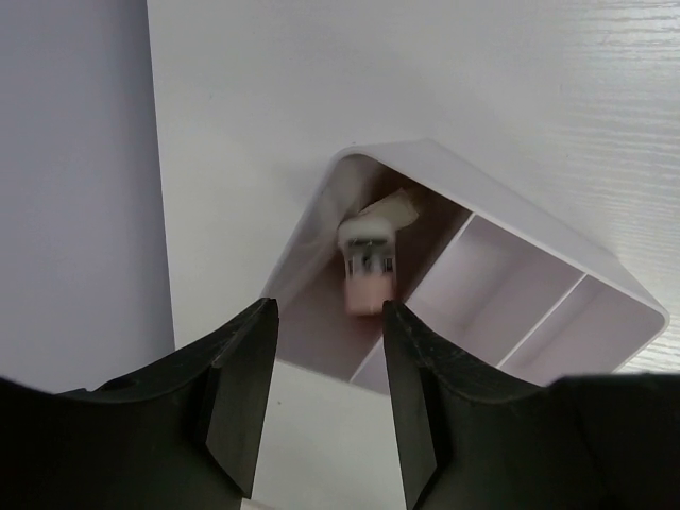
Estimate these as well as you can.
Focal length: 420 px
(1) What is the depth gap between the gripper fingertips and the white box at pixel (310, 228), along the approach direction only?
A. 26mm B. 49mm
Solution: A
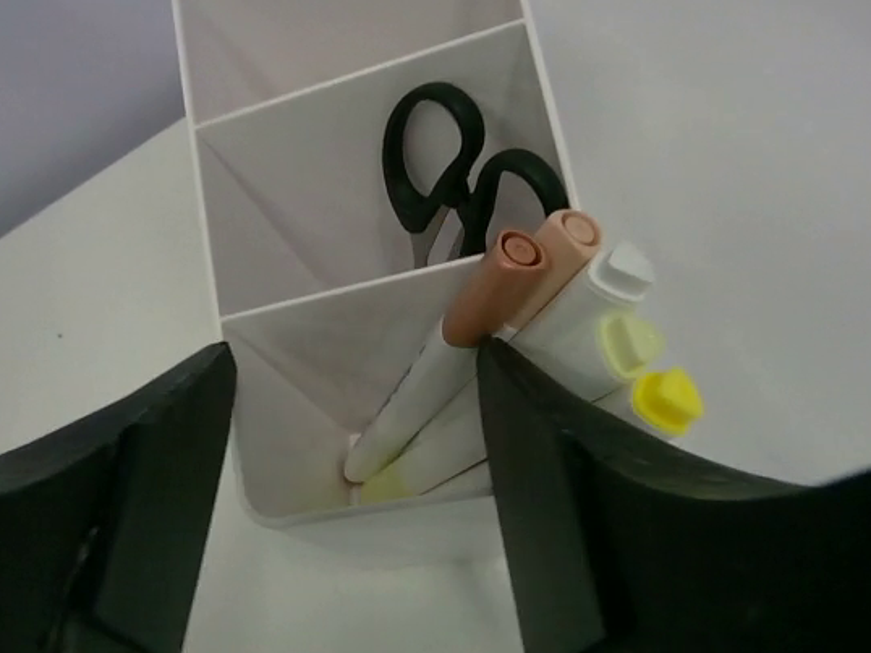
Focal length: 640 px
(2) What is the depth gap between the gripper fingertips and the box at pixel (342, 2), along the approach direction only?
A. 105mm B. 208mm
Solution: A
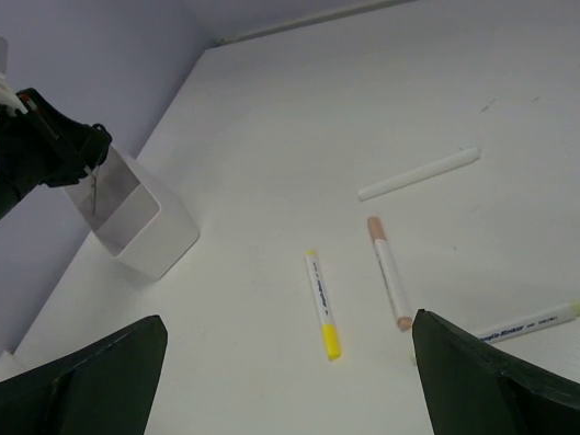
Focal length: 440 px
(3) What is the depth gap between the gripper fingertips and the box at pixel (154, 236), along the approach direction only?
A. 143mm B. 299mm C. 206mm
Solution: B
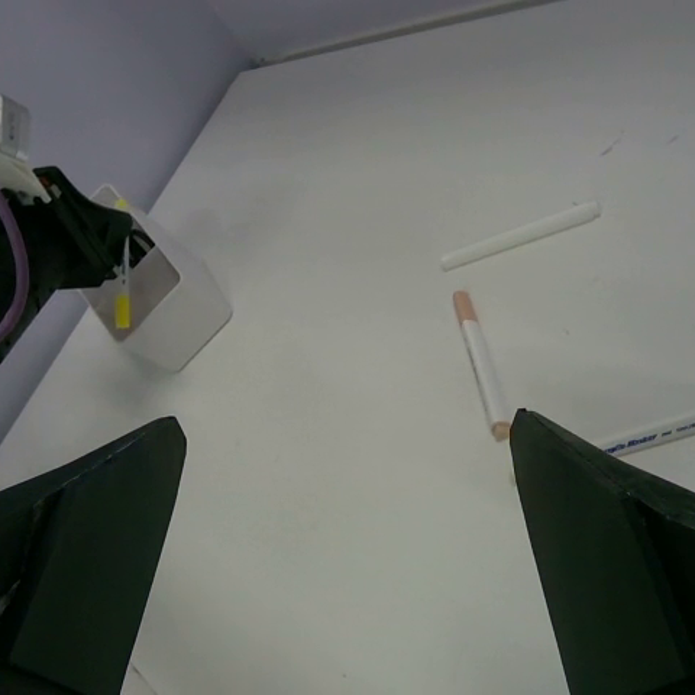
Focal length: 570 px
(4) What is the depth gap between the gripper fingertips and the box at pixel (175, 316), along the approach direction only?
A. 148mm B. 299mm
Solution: B
